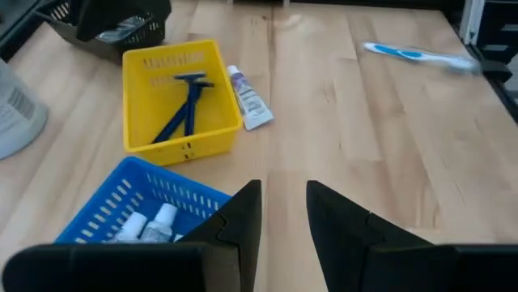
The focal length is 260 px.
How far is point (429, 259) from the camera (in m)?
0.038
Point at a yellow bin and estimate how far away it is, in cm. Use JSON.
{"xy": [155, 92], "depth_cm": 35.0}
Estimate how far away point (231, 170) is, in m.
0.295
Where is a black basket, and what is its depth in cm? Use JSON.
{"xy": [148, 36], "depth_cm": 37.7}
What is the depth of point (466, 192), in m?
0.291
